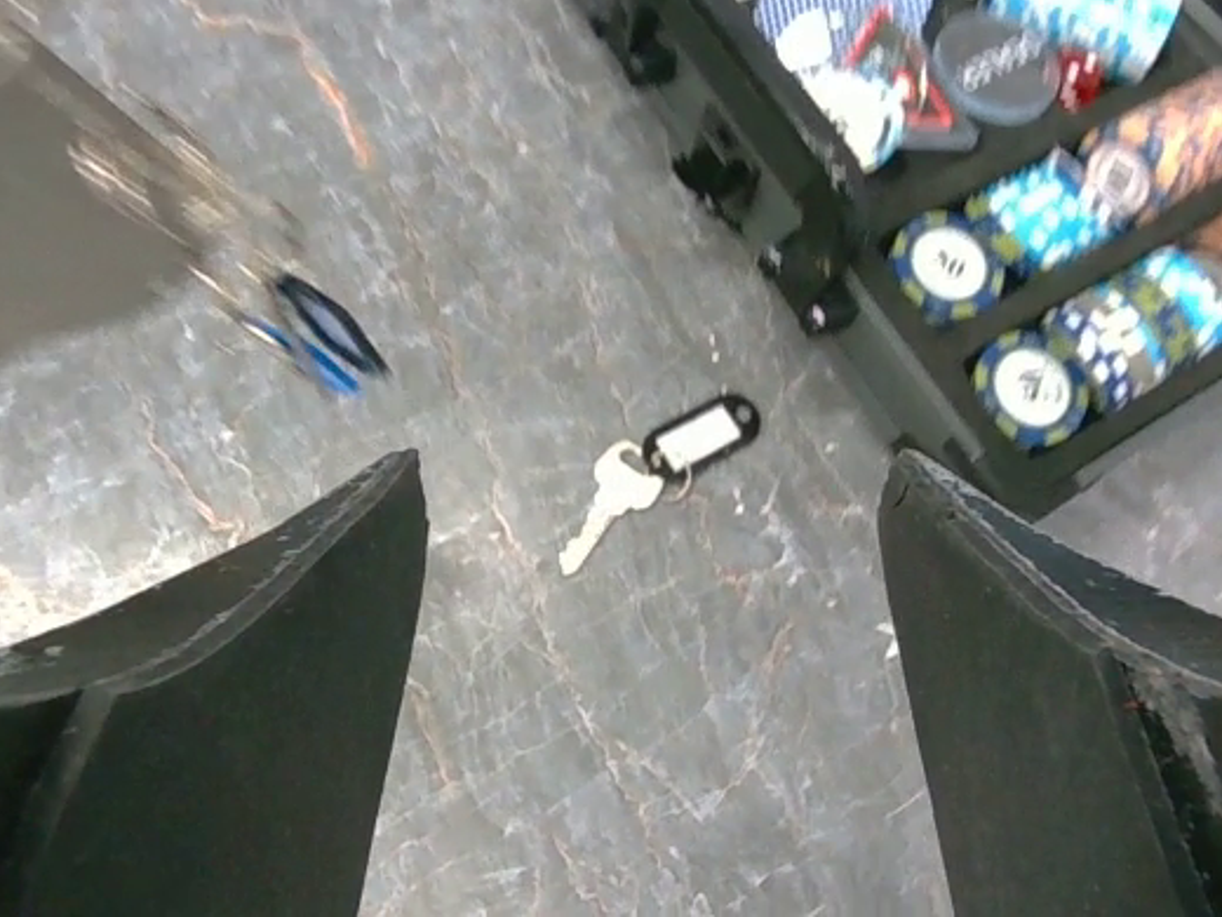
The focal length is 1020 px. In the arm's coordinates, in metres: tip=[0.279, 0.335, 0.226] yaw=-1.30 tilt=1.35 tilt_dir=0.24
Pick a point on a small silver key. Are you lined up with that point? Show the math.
Small silver key: pixel (628, 487)
Going straight down, the gripper lands at: (570, 684)
Offset right in the picture ≈ 0.019 m
Offset up in the picture ≈ 0.067 m
Picture right, in the arm's axes = (cos(yaw), sin(yaw)) = (cos(-1.30), sin(-1.30)) = (0.267, -0.964)
Picture up, in the arm's axes = (-sin(yaw), cos(yaw)) = (0.964, 0.267)
Move = offset right × picture right + offset up × picture up = 0.019 × (0.267, -0.964) + 0.067 × (0.964, 0.267) = (0.070, 0.000) m
Goal = tip + move = (0.279, 0.335) + (0.070, 0.000) = (0.349, 0.335) m
Length of the move = √(0.070² + 0.000²) = 0.070 m
Lined up (within 0.02 m)? 0.070 ≥ 0.02, so no
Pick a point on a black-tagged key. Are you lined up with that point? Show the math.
Black-tagged key: pixel (706, 433)
Going straight down, the gripper lands at: (570, 684)
Offset right in the picture ≈ 0.046 m
Offset up in the picture ≈ 0.089 m
Picture right, in the arm's axes = (cos(yaw), sin(yaw)) = (cos(-1.30), sin(-1.30)) = (0.267, -0.964)
Picture up, in the arm's axes = (-sin(yaw), cos(yaw)) = (0.964, 0.267)
Move = offset right × picture right + offset up × picture up = 0.046 × (0.267, -0.964) + 0.089 × (0.964, 0.267) = (0.098, -0.021) m
Goal = tip + move = (0.279, 0.335) + (0.098, -0.021) = (0.377, 0.314) m
Length of the move = √(0.098² + (-0.021)²) = 0.100 m
Lined up (within 0.02 m)? 0.100 ≥ 0.02, so no
